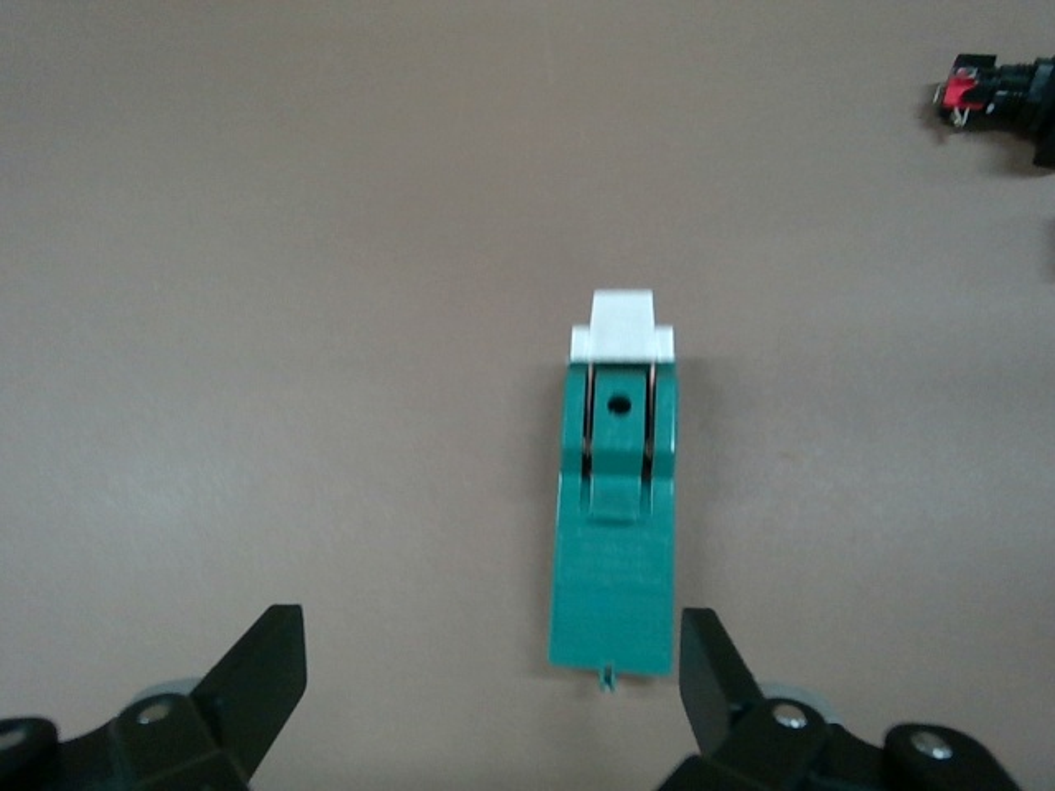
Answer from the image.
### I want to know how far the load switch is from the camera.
23.1cm

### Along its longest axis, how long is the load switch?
14.1cm

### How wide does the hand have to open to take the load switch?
4.3cm

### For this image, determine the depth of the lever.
23.4cm

